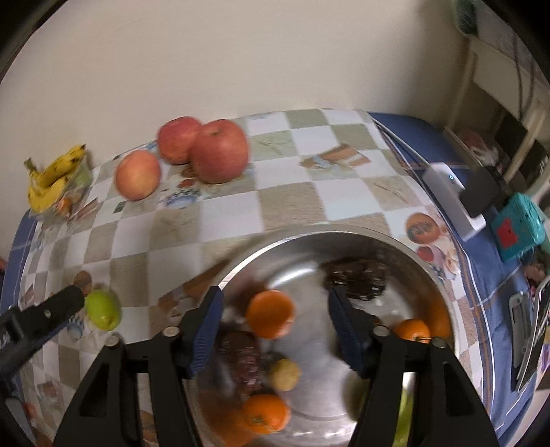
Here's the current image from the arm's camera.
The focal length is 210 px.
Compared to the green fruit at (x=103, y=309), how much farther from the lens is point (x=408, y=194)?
~7 cm
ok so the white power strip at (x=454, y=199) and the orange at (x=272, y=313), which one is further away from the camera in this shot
The white power strip
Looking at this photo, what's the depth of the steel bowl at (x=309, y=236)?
~17 cm
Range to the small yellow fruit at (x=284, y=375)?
~13 cm
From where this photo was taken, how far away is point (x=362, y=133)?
~29 cm
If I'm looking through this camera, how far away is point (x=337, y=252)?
~18 cm
